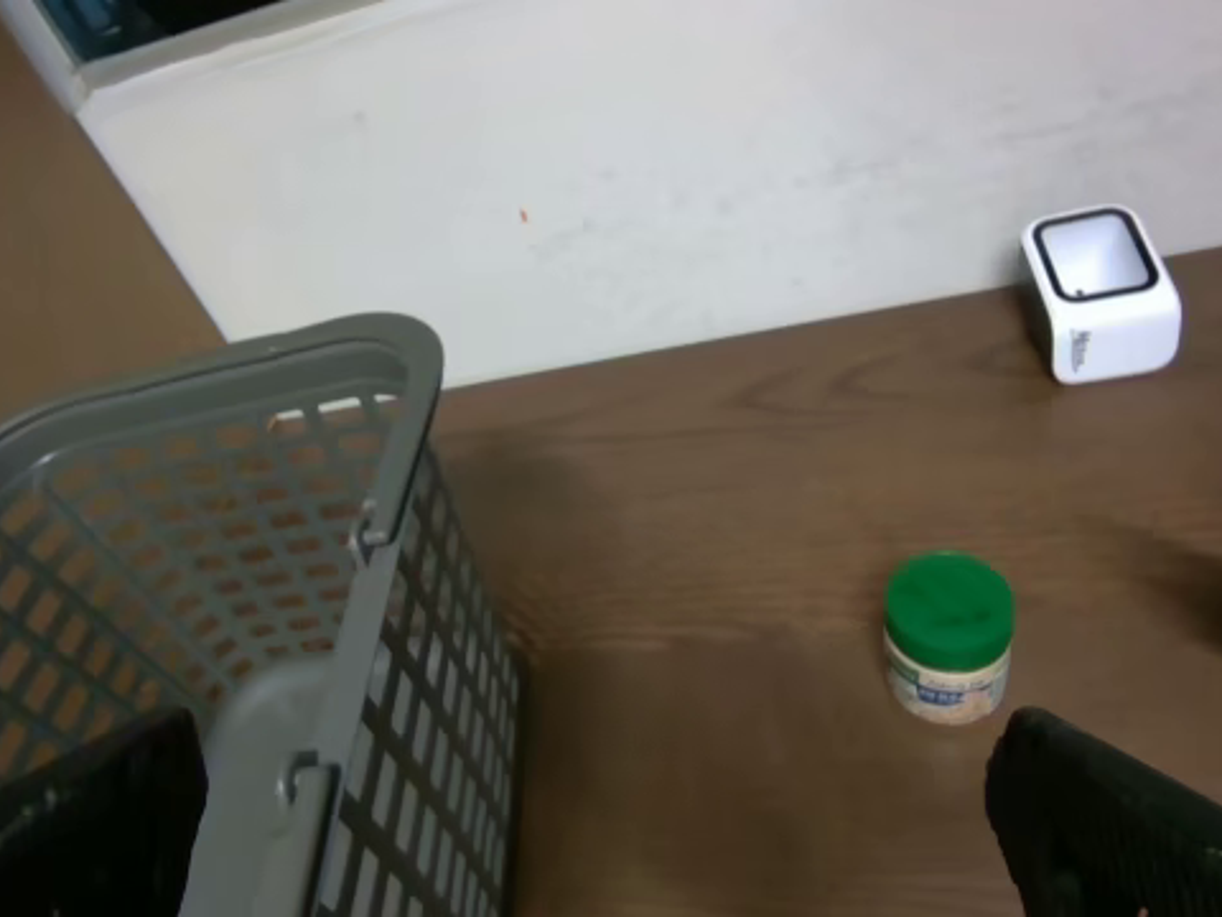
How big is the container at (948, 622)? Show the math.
True size ≈ 9.7 cm
Opposite edges: (943, 721), (952, 553)
Size in the image = sqrt((952 - 943)^2 + (721 - 553)^2) = 168 px
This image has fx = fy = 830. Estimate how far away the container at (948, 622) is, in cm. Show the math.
Depth = focal length * true size / size in the image = 830 * 9.7 / 168 = 47.9 cm
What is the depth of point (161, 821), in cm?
9.1
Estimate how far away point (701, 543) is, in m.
0.629
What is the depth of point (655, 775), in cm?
50.6
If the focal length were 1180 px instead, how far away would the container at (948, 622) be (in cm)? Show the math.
Depth = focal length * true size / size in the image = 1180 * 9.7 / 168 = 68.1 cm
